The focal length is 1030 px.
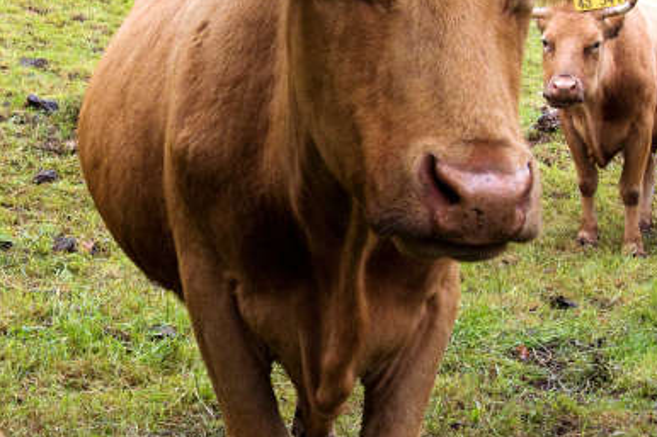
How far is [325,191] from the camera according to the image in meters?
3.00

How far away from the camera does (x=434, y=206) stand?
7.73 ft

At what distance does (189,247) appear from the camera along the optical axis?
348cm

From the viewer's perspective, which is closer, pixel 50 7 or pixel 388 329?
pixel 388 329

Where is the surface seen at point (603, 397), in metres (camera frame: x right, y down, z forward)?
(1.35, 0.88, 5.34)

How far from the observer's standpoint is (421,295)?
3.34m

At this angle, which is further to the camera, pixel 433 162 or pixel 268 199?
pixel 268 199

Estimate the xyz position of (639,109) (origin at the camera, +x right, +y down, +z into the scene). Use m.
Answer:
(2.66, -0.95, 9.20)

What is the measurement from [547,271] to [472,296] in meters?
1.19

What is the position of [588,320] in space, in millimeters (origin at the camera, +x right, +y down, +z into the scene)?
(1542, 607, 6418)

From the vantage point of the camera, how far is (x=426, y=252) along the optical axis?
2469 millimetres

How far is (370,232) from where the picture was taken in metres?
3.02

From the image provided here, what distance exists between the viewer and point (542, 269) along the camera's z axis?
301 inches

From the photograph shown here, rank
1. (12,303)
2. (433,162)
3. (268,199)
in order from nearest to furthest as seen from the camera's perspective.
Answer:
1. (433,162)
2. (268,199)
3. (12,303)

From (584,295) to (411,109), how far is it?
4932 millimetres

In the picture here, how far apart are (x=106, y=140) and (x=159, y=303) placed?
151 centimetres

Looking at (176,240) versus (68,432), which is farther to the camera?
(68,432)

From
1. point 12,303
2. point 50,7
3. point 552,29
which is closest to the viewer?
point 12,303

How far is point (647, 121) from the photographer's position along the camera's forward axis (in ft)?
30.3

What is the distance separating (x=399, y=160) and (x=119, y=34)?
9.77ft

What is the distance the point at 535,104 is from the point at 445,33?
1105 cm

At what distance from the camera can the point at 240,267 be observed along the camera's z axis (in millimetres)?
3329

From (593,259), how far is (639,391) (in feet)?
9.31
